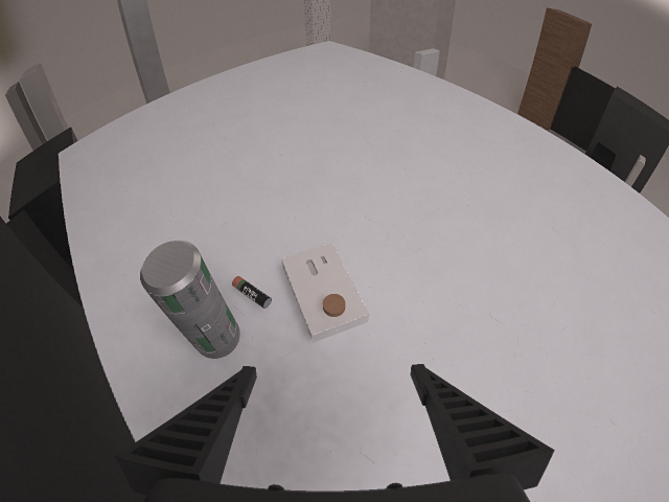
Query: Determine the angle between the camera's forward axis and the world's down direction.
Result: 39 degrees.
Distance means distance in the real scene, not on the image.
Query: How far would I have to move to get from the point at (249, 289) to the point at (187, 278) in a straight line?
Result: 0.136 m.
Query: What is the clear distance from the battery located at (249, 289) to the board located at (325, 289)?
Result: 0.025 m.
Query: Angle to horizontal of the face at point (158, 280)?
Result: 0 degrees.
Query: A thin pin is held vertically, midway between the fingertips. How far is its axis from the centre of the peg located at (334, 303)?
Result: 0.113 m.
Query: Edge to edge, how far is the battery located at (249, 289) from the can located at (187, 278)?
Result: 0.030 m.
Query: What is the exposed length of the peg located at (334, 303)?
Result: 0.008 m.
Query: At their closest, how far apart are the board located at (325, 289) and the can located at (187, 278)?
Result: 0.069 m.
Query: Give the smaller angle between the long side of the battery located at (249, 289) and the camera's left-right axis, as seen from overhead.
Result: 35 degrees.
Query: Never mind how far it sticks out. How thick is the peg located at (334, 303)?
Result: 0.023 m.
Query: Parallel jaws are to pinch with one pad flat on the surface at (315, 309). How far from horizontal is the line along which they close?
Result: 90 degrees.
